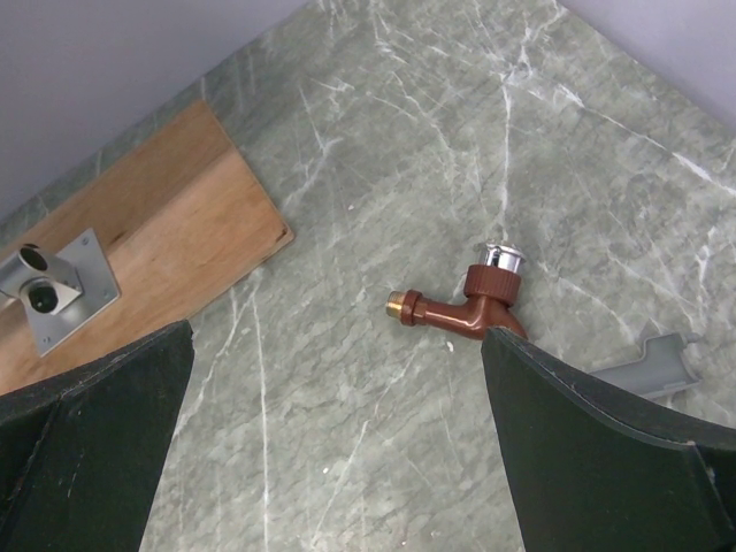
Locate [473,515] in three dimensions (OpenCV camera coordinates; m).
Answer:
(0.068, 0.157, 0.328)

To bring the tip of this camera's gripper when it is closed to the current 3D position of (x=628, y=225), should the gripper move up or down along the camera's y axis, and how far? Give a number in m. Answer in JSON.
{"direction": "up", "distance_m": 0.055}

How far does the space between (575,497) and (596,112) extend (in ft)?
1.295

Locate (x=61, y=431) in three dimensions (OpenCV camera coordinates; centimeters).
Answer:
(-5.2, 2.6, 8.3)

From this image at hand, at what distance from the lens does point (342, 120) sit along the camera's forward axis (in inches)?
19.10

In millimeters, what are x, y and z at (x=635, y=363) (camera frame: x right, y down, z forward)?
(175, 58, 331)

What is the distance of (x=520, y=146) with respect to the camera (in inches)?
16.47

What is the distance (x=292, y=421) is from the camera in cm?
38.7

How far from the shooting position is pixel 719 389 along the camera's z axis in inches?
12.38

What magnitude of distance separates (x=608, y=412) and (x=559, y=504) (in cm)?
2.3

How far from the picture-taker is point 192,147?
51.5 cm

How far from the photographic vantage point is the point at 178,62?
0.551m

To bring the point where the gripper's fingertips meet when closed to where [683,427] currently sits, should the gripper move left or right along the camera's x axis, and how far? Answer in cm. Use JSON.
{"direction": "right", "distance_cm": 5.8}

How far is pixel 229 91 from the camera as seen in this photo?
54.9 centimetres

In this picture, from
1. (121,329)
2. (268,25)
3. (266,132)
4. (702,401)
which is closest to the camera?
(702,401)

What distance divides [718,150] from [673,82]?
8.3cm

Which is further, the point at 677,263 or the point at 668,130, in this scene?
the point at 668,130

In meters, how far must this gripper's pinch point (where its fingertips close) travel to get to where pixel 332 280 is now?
0.275

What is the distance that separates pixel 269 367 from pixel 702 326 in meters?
0.313

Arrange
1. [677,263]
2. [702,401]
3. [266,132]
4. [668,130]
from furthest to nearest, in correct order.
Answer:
[266,132] → [668,130] → [677,263] → [702,401]

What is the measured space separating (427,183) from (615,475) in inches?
14.72

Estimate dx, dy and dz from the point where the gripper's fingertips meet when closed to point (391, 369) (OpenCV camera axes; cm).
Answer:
(2.8, 5.3, 23.0)

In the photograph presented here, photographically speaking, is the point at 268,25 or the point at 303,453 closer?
the point at 303,453

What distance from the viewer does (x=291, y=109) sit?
510 mm

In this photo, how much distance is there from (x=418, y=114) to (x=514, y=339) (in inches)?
14.64

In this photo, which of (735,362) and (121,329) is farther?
(121,329)

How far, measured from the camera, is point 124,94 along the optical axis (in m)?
0.549
